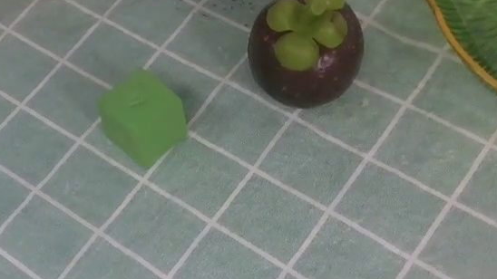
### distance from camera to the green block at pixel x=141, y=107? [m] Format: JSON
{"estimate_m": 0.447}

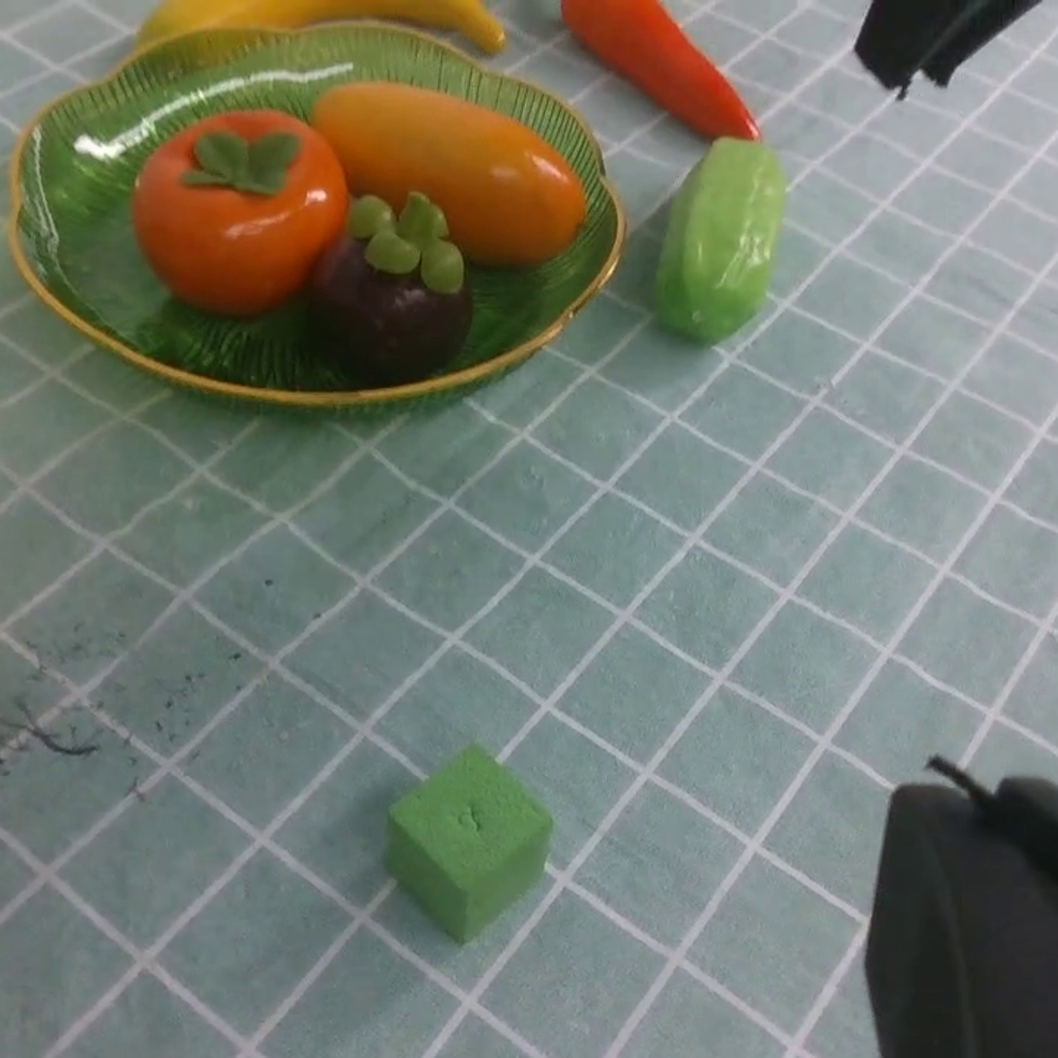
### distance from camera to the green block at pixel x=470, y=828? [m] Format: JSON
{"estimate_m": 0.375}

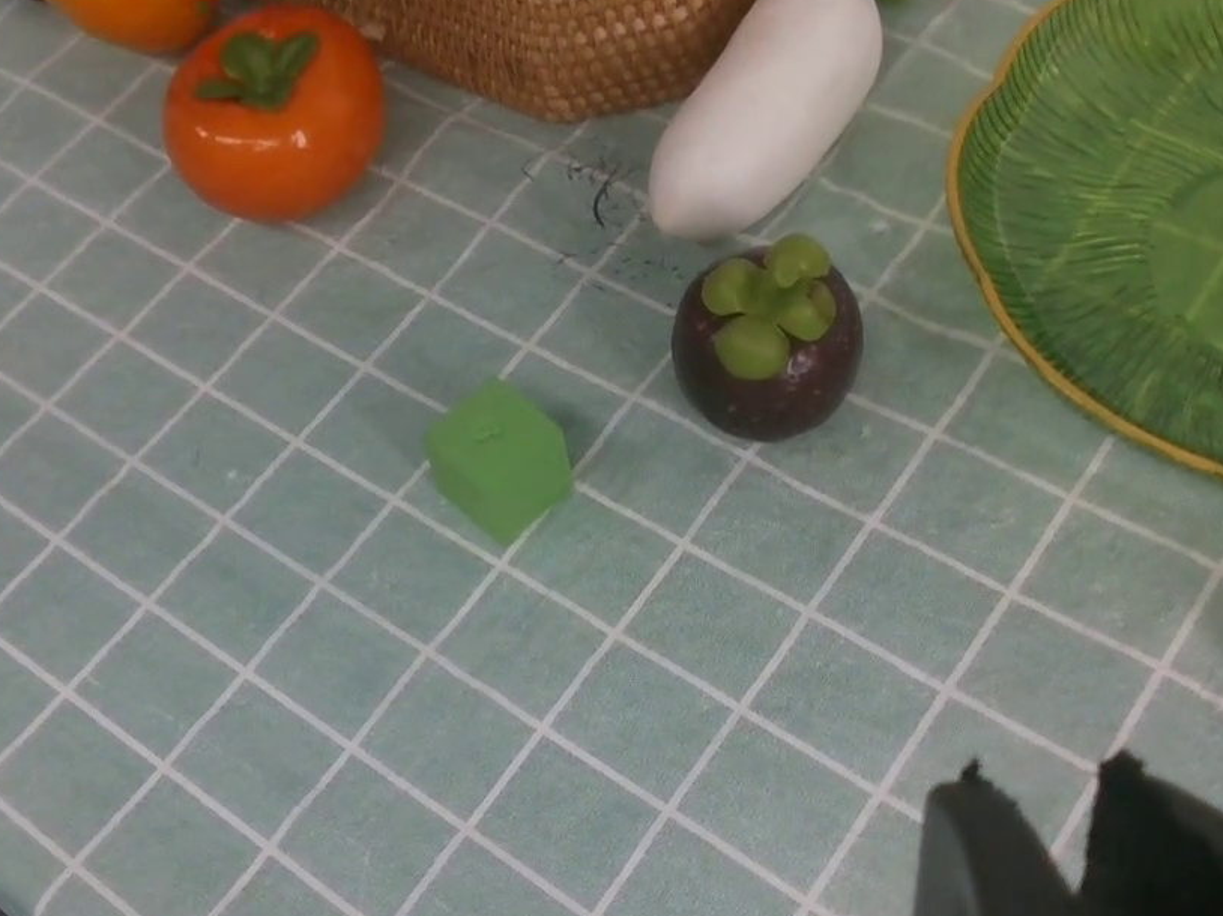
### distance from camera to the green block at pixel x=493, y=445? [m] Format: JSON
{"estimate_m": 0.446}

